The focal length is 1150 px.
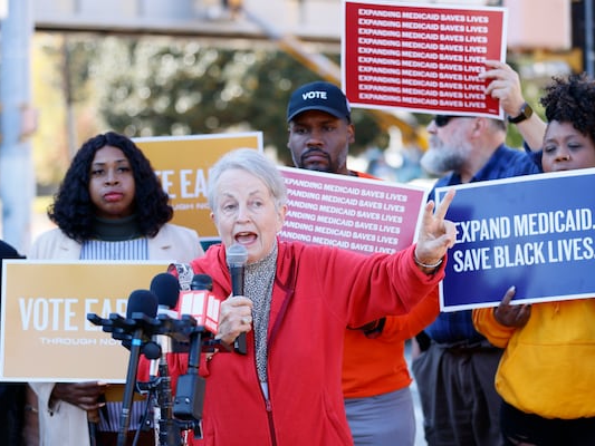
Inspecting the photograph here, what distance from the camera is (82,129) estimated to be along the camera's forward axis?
56328 mm

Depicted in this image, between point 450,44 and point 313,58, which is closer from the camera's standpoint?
point 450,44

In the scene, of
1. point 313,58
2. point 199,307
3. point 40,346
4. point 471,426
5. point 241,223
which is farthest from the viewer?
point 313,58

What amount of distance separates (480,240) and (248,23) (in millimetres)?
20745

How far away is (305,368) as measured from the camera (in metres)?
4.14

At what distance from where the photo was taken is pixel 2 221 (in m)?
13.4

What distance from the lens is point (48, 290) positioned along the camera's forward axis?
206 inches

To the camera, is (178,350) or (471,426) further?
(471,426)

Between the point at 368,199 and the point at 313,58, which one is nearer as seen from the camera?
the point at 368,199

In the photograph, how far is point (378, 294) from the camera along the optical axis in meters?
4.21

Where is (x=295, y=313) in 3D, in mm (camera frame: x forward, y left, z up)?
(4192, 8, -331)

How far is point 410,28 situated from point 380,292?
6.67ft

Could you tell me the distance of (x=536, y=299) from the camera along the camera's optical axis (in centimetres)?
480

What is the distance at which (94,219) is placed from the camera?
5.65 meters

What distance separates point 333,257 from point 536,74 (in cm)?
2125

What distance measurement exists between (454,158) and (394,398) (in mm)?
1871

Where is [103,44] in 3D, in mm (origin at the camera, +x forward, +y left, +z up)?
(36827, 6192, 5712)

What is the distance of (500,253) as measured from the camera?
496 centimetres

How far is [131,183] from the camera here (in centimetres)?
574

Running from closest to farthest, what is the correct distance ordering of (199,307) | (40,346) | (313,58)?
(199,307)
(40,346)
(313,58)

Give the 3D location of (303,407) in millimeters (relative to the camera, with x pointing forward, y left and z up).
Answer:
(4117, -20, -659)

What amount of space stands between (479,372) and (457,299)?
1274 mm

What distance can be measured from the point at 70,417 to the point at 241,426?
1493 mm
